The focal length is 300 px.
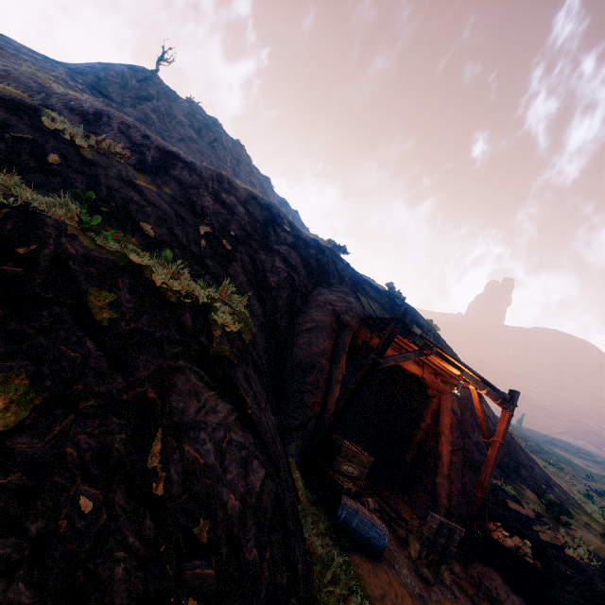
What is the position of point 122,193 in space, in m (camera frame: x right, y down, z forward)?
(-4.51, -2.73, 7.57)

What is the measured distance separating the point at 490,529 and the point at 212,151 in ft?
118

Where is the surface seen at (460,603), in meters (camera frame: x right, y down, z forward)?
(3.07, 5.84, 5.87)

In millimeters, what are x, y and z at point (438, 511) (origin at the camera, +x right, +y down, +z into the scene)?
(4029, 6219, 8984)

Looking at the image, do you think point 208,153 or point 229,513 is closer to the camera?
point 229,513

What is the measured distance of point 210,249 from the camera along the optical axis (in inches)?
324

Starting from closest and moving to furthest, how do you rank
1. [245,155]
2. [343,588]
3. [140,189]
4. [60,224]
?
[60,224] < [343,588] < [140,189] < [245,155]

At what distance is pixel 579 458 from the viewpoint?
170 ft

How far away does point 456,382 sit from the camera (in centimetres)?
1048

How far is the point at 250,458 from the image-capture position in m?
2.99

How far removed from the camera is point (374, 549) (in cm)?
552

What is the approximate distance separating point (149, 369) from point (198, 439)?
2.66 feet

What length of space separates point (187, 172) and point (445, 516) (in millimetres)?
14493

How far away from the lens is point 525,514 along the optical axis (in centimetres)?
943

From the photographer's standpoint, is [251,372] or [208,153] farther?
[208,153]

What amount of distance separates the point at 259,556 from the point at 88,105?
16.2 metres

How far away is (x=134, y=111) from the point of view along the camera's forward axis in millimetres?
26359

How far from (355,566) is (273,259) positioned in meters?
7.95

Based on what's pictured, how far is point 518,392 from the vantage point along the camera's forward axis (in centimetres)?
916

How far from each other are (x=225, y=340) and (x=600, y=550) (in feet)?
39.9

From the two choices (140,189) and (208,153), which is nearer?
(140,189)

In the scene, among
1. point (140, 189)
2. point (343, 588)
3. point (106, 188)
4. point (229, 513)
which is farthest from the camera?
point (140, 189)

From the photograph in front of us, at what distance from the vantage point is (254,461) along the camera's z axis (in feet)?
9.86
